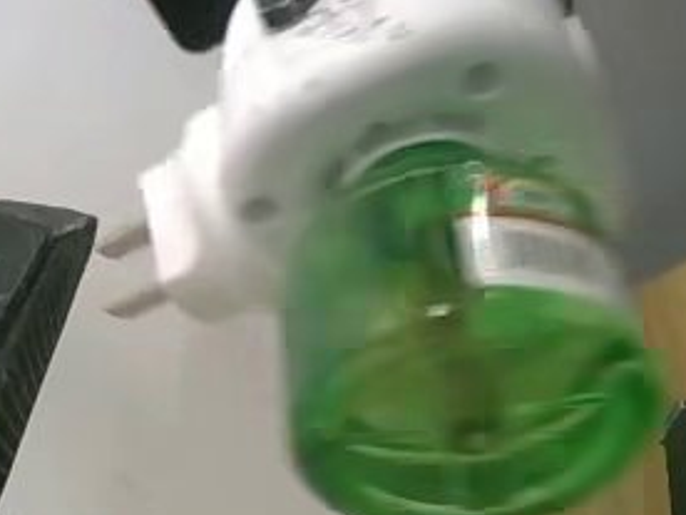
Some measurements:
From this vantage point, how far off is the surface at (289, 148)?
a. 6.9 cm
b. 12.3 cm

b.

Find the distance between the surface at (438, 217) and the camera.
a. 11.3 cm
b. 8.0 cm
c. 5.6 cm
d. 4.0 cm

a.

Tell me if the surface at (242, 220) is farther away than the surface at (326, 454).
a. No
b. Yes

b.

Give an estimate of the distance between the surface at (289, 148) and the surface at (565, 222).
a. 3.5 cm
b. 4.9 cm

a.

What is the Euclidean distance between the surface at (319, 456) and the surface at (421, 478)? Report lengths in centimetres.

1.3 cm

